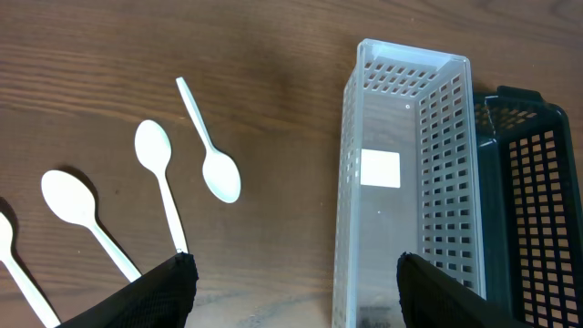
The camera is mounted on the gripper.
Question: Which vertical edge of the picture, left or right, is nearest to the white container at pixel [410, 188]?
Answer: right

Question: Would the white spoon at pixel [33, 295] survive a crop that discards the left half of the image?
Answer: no

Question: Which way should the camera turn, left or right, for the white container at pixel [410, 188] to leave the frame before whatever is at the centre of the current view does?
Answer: left

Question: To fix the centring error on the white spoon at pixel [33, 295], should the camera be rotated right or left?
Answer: left

